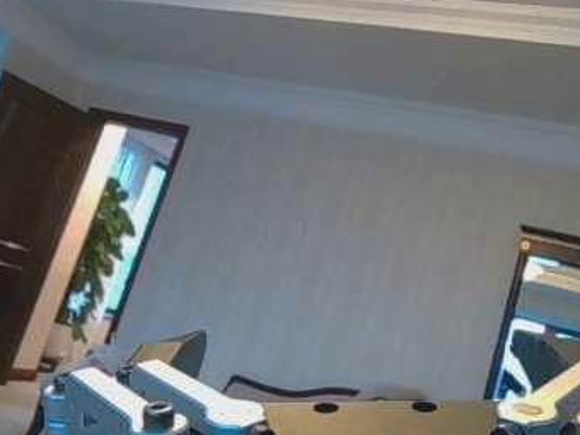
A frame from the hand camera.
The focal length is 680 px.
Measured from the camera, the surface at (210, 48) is 4174mm away.
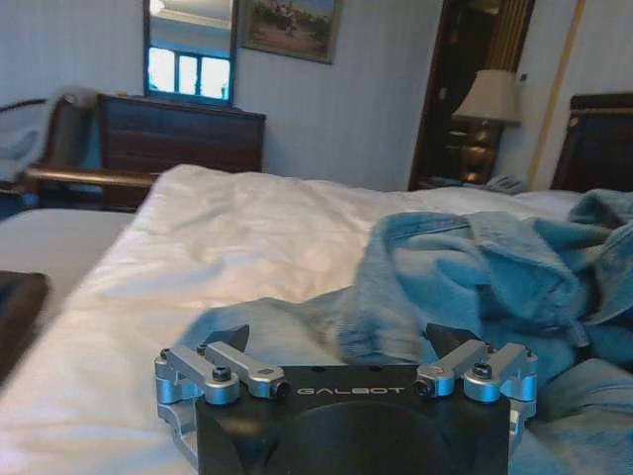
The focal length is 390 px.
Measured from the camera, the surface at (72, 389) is 272mm away.
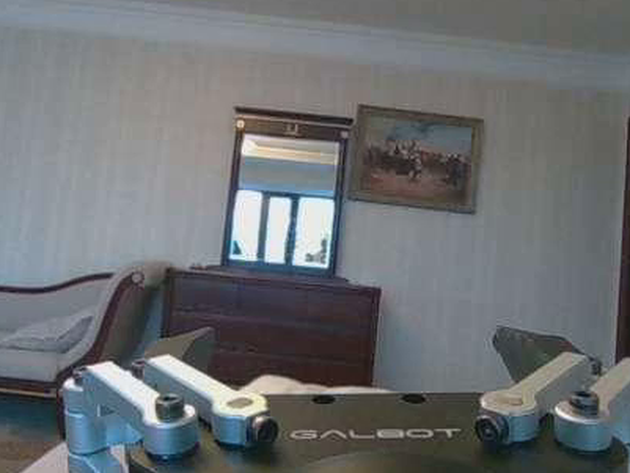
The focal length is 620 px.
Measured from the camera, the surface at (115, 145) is 3802mm away.
